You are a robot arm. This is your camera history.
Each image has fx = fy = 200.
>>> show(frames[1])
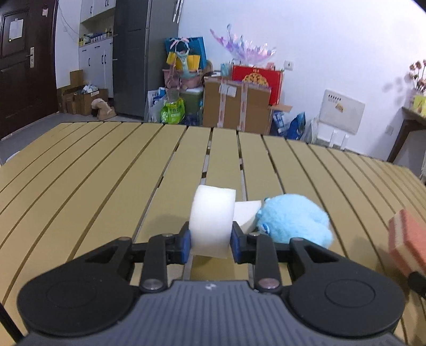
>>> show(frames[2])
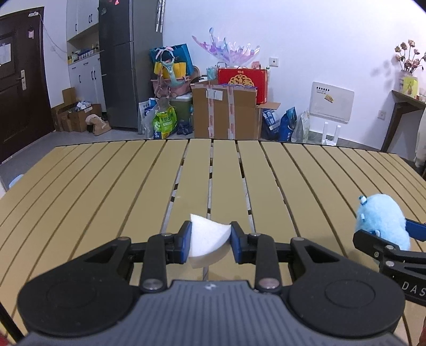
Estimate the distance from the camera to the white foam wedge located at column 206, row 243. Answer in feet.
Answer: In this image, the depth of the white foam wedge located at column 206, row 243 is roughly 0.4 ft.
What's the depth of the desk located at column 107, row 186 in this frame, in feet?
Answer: The desk located at column 107, row 186 has a depth from the camera of 1.1 ft.
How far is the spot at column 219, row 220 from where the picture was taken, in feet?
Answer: The camera is separated from the spot at column 219, row 220 by 0.9 ft.
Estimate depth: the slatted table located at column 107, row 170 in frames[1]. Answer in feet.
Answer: The distance from the camera to the slatted table located at column 107, row 170 in frames[1] is 1.0 ft.
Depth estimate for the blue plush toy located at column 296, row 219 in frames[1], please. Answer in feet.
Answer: The photo places the blue plush toy located at column 296, row 219 in frames[1] at a depth of 0.6 ft.
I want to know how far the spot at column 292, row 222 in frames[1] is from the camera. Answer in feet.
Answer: From where the picture was taken, the spot at column 292, row 222 in frames[1] is about 0.6 ft away.
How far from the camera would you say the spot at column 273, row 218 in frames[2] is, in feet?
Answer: The z-distance from the camera to the spot at column 273, row 218 in frames[2] is 0.9 ft.
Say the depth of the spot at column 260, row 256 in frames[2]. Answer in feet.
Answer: The spot at column 260, row 256 in frames[2] has a depth from the camera of 0.3 ft.
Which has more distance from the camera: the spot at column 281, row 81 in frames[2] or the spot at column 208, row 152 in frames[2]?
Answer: Depth comparison of the spot at column 208, row 152 in frames[2] and the spot at column 281, row 81 in frames[2]: the farther is the spot at column 281, row 81 in frames[2].
